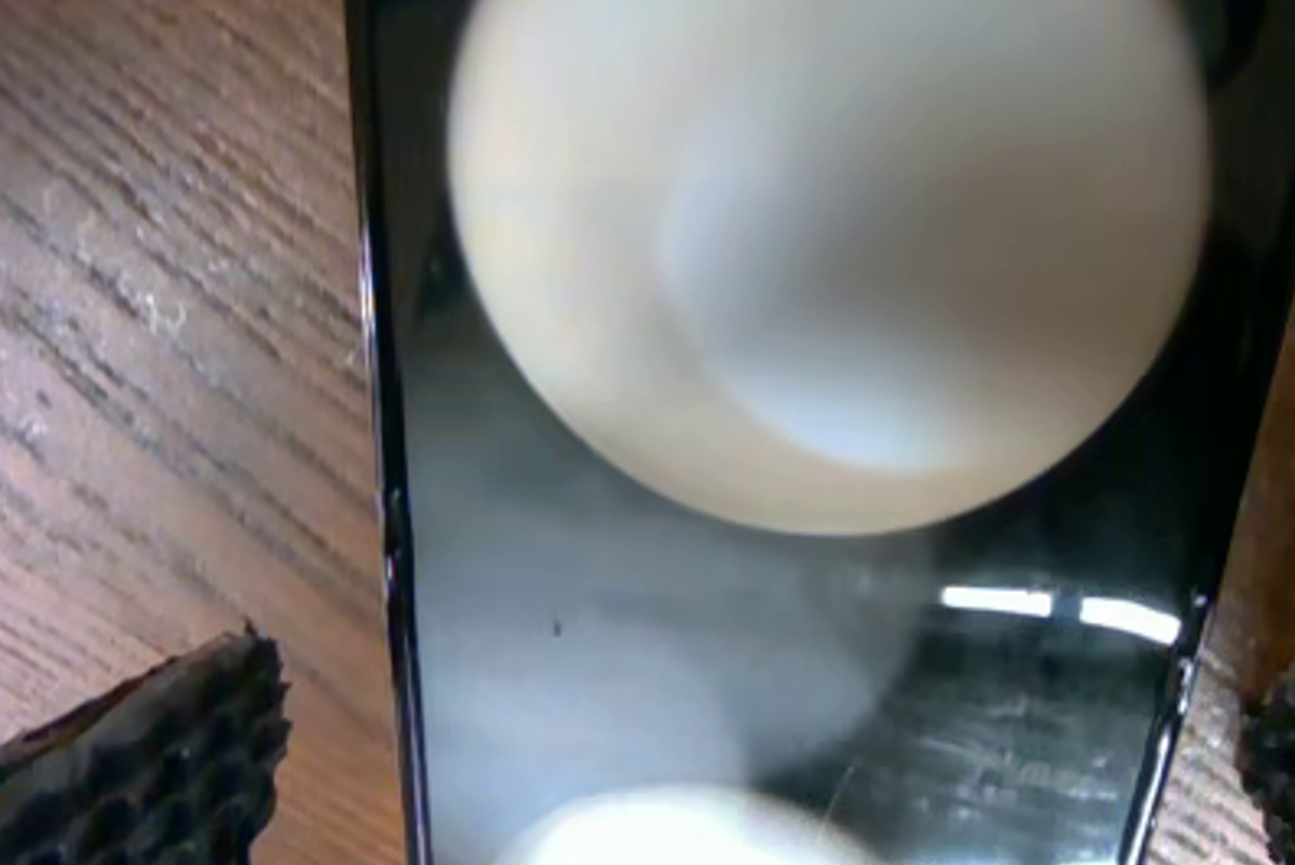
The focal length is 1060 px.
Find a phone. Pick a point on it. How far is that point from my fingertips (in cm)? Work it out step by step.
Where the fingertips would meet: pixel (780, 712), depth ≈ 9.5 cm
Phone: pixel (888, 706), depth ≈ 9.5 cm
Ahead = object depth - fingertip depth = 9.5 - 9.5 = 0.0 cm
Right of the fingertips ≈ 1.0 cm
Down from the fingertips ≈ 0.0 cm
Total distance = √(ahead² + right² + down²) = √(0.0² + 1.0² + 0.0²) = 1.0 cm
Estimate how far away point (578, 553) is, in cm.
9.4
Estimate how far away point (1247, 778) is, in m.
0.101
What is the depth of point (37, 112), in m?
0.094
